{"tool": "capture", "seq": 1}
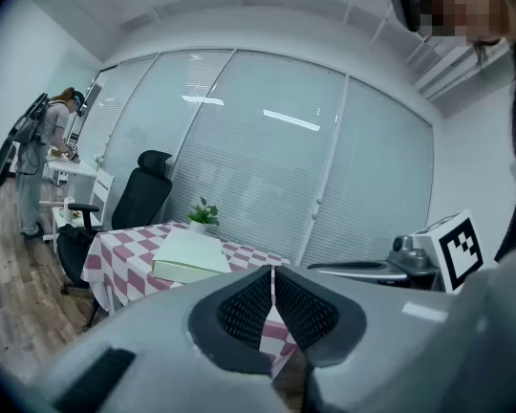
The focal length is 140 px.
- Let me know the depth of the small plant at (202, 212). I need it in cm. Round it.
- approximately 80cm
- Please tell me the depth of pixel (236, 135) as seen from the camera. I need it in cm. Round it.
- approximately 97cm
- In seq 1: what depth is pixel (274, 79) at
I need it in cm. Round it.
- approximately 93cm
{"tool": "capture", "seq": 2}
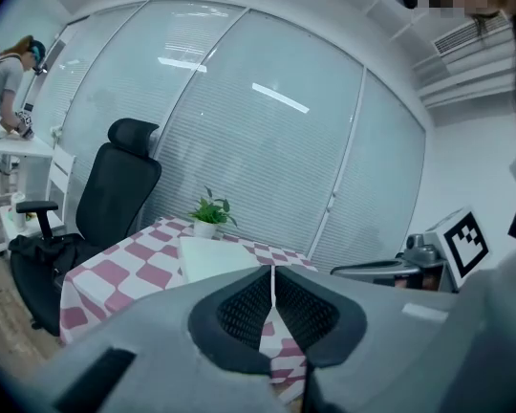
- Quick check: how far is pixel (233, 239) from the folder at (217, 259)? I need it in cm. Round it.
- approximately 34cm
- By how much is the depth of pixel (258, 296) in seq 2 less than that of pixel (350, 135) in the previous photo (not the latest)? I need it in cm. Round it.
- 79cm
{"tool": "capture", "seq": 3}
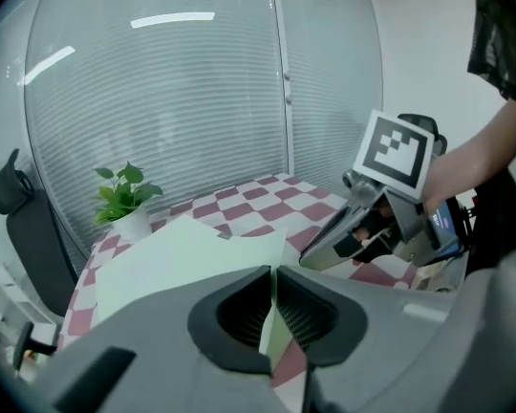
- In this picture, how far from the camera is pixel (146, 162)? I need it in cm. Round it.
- approximately 44cm
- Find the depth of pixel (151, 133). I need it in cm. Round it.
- approximately 41cm
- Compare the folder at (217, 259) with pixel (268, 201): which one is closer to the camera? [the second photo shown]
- the folder at (217, 259)
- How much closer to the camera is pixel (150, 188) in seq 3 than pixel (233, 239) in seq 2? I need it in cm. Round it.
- 41cm
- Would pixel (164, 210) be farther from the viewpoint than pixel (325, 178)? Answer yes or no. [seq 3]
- no
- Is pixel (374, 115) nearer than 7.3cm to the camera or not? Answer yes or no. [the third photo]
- no
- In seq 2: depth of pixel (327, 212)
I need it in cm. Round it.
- approximately 86cm
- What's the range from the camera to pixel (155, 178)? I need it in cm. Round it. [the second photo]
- approximately 58cm
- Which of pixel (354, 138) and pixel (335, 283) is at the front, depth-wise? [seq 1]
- pixel (335, 283)
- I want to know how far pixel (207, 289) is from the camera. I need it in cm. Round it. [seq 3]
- approximately 7cm
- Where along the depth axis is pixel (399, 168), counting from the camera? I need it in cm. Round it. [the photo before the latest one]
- approximately 91cm
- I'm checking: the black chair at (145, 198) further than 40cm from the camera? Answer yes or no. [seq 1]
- yes
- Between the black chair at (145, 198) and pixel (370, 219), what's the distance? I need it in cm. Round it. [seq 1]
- approximately 160cm
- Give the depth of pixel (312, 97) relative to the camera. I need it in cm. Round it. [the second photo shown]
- approximately 74cm
